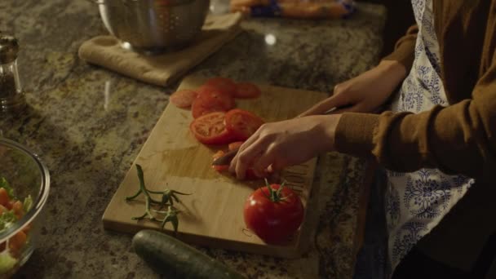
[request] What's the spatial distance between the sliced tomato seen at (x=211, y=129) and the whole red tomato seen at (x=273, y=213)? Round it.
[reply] around 25 cm
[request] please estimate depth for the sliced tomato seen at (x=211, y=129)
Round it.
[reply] around 137 cm
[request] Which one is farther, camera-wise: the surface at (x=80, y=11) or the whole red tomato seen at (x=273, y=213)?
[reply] the surface at (x=80, y=11)
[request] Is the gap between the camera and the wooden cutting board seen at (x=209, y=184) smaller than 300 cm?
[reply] yes
